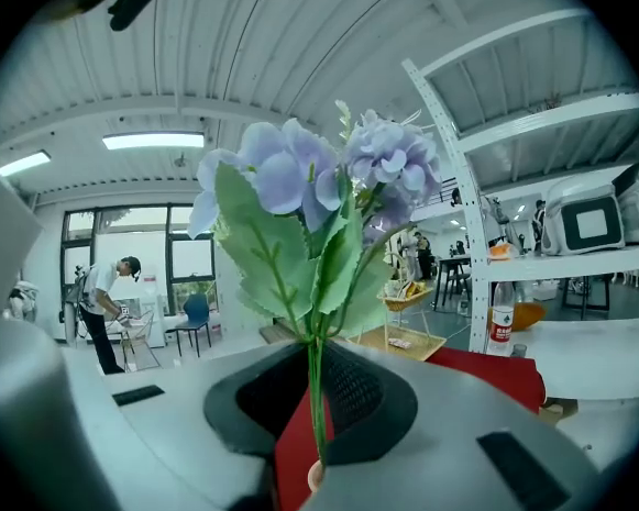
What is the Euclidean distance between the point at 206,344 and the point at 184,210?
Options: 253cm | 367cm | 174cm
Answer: 253cm
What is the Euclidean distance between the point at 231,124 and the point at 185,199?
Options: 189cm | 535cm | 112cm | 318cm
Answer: 189cm
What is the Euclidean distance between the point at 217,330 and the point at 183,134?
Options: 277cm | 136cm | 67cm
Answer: 277cm
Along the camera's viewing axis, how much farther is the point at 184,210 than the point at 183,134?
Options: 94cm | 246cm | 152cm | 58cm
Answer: 152cm
